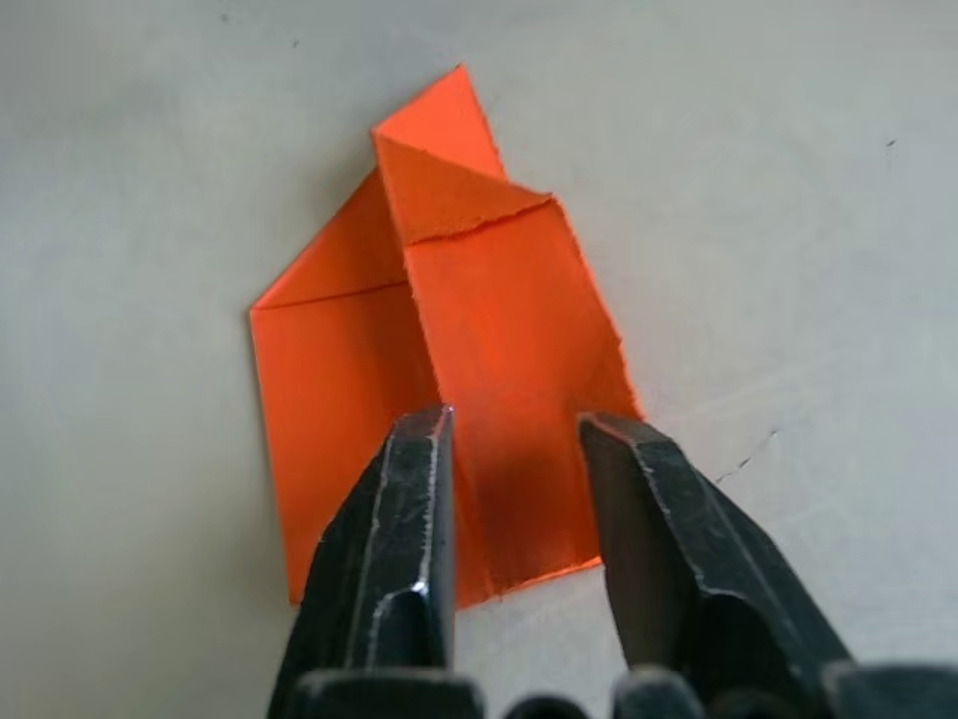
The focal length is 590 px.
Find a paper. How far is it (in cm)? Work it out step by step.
Location: (443, 288)
Opposite edges: (258, 365), (606, 316)
Apparent span = sqrt((606 - 258)**2 + (365 - 316)**2) = 351 px
True span ~ 7.9 cm
Distance from the camera = focal length * true span / apparent span = 590 * 7.9 / 351 = 13.3 cm
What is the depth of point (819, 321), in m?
0.145
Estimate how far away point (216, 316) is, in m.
0.145
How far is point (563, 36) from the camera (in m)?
0.181
